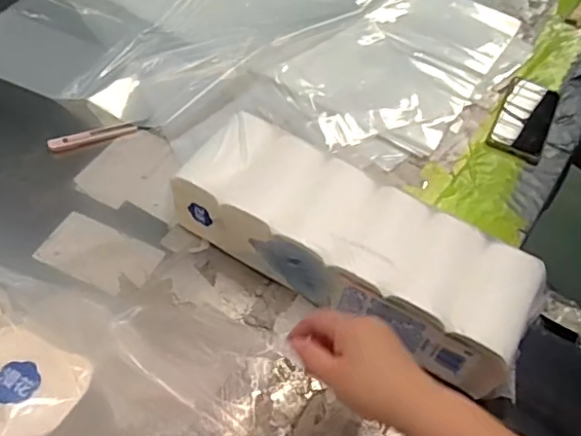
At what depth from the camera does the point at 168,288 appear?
634 mm

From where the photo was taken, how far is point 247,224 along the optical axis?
60.6cm

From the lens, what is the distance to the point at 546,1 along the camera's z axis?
3.395ft

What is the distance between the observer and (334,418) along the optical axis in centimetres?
56.2

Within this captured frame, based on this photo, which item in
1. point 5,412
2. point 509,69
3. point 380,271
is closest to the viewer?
point 5,412

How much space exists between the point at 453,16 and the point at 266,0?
0.322 metres

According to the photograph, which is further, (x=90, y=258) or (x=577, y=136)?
(x=577, y=136)

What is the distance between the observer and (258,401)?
56.8 centimetres

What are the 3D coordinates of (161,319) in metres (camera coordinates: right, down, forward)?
(-0.135, 0.106, 0.604)

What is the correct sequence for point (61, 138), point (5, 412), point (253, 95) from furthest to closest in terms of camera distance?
point (253, 95), point (61, 138), point (5, 412)

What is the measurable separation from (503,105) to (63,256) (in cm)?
63.9

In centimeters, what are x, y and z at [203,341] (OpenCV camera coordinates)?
(-9.0, 12.8, 59.7)

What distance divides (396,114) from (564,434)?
44.9 centimetres

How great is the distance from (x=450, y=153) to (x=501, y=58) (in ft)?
0.826

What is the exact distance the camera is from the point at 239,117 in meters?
0.669

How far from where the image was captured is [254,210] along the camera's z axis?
59.3 centimetres

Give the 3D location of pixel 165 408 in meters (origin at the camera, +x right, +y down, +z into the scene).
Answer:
(-0.119, 0.182, 0.553)

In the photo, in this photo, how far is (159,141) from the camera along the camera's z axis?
2.497 feet

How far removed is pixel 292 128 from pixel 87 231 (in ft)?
0.997

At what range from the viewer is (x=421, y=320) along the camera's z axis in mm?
553

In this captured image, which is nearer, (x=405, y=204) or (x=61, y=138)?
(x=405, y=204)

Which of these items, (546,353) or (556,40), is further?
(556,40)

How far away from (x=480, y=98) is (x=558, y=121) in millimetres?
119
